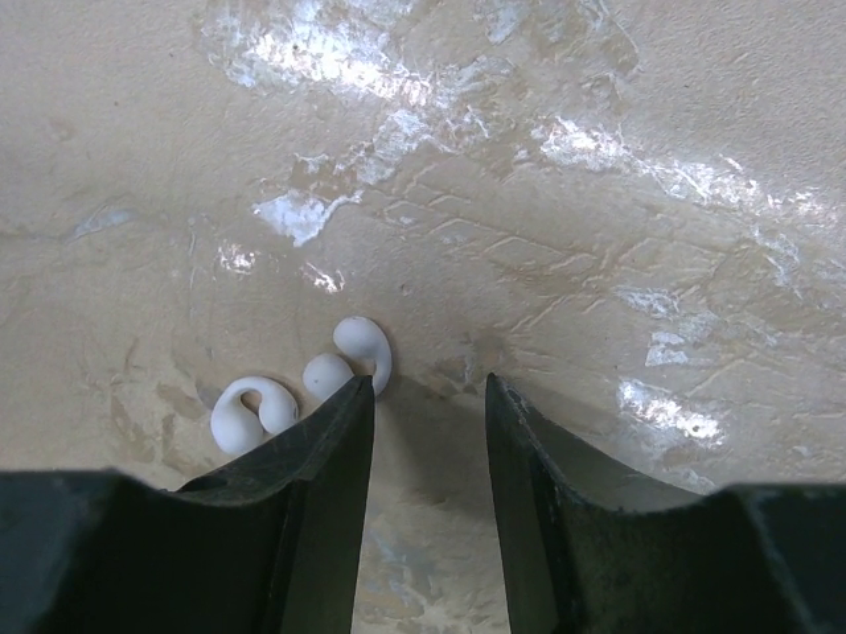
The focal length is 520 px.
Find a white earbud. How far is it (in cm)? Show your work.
Position in the image: (360, 337)
Edges: (345, 320), (389, 375)
Span in pixels = sqrt((389 - 345)**2 + (375 - 320)**2) = 70 px
True span ~ 2.2 cm
Distance = focal length * true span / span in pixels = 520 * 2.2 / 70 = 16.3 cm
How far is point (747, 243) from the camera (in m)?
0.132
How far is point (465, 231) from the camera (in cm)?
14.6
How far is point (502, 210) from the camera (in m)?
0.143
